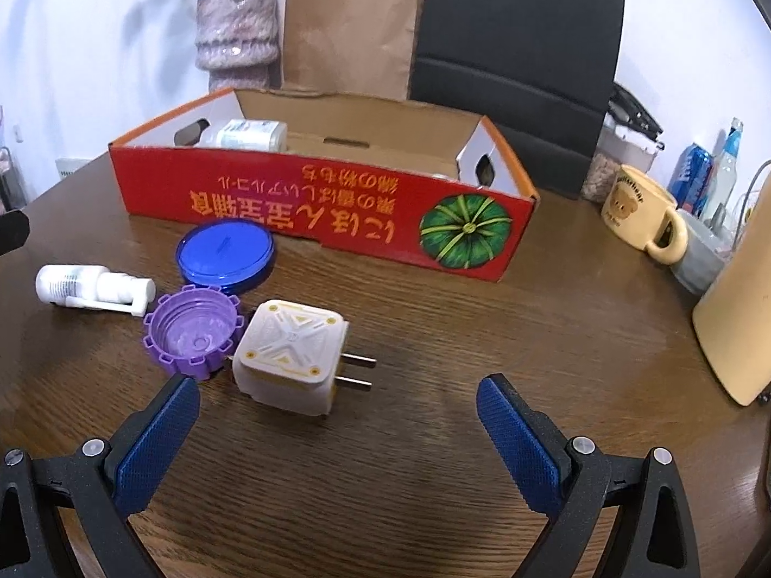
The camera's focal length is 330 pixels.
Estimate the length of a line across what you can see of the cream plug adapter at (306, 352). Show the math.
Actual size ~ 4.8 cm
Edge pixels: (293, 411), (316, 308)
Size in the image = sqrt((316 - 293)**2 + (411 - 308)**2) = 106 px
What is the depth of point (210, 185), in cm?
21.9
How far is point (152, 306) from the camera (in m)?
0.183
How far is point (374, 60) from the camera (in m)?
0.378
